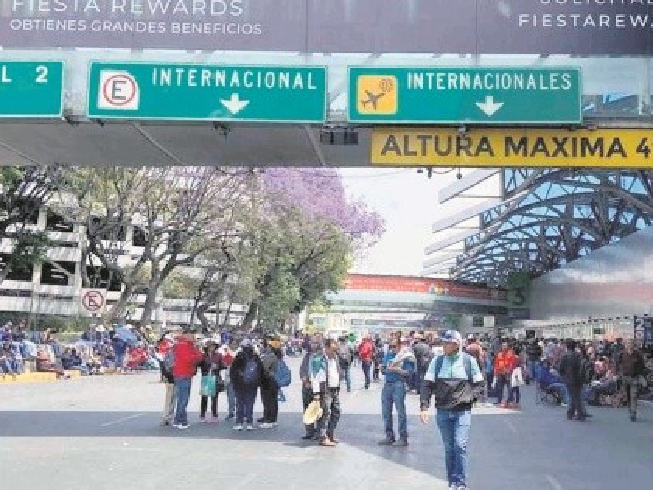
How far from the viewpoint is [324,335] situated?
47.3 ft

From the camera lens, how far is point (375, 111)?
1215 cm

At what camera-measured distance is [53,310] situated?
64202 mm

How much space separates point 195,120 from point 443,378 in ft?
17.1

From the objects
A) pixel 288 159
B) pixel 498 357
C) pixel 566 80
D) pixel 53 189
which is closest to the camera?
pixel 566 80

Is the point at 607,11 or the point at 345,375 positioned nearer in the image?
the point at 607,11

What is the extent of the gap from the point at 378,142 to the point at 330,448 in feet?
14.6

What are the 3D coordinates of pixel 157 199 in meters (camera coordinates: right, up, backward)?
(-6.89, 1.84, -36.43)

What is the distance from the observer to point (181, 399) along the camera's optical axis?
1536 cm

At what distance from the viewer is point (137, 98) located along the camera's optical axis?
12328mm

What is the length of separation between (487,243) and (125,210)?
28631mm

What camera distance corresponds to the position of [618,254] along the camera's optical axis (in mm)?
38964

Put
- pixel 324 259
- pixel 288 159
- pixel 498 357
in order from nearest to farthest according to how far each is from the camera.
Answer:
1. pixel 288 159
2. pixel 498 357
3. pixel 324 259

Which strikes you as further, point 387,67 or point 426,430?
point 426,430

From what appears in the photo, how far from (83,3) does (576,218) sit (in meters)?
36.3

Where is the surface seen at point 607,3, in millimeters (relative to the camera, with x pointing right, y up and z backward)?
(3886, 3337, -12161)

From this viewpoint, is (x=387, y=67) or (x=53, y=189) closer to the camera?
(x=387, y=67)

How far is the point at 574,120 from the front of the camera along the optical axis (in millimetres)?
11794

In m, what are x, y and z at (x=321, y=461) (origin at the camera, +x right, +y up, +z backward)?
(-0.07, -2.82, -11.58)

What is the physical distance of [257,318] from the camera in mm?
59153

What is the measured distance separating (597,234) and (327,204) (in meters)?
13.9

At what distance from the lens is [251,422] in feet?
50.6

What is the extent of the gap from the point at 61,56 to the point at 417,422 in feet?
29.9
